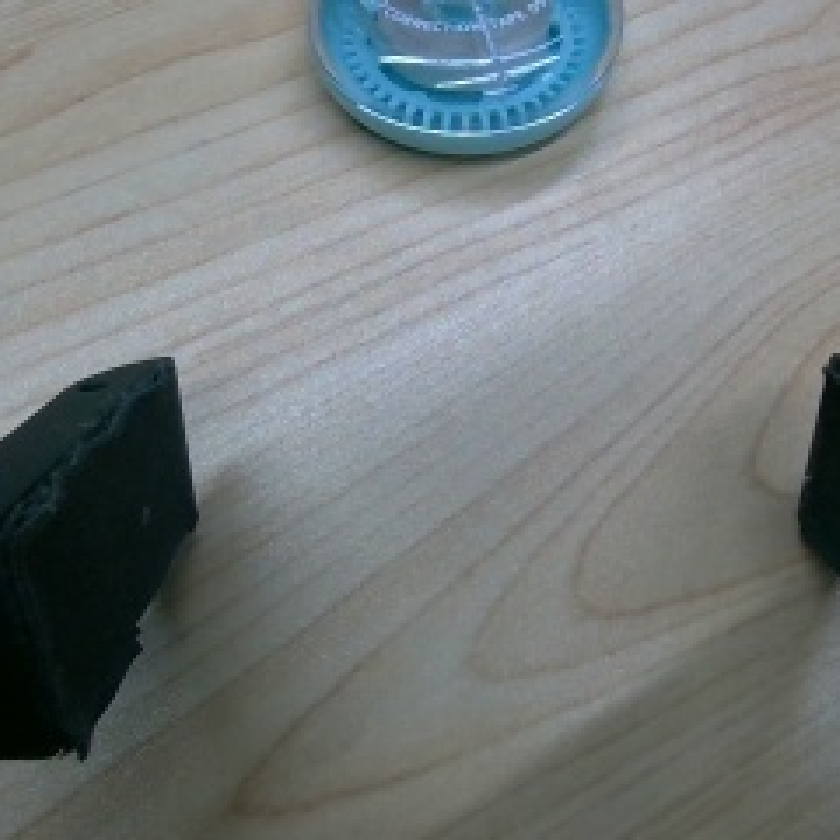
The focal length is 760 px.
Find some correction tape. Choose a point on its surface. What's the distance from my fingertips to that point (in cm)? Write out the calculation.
Where the fingertips would meet: at (516, 433), depth ≈ 11.2 cm
Correction tape: at (467, 78), depth ≈ 12.2 cm
Forward = object depth - fingertip depth = 12.2 - 11.2 = 1.0 cm
Right of the fingertips ≈ -0.7 cm
Down from the fingertips ≈ -5.7 cm
Total distance = √(forward² + right² + down²) = √(1.0² + (-0.7)² + (-5.7)²) = 5.8 cm
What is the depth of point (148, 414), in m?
0.081
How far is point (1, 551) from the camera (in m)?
0.059
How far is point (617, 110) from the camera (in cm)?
13.2
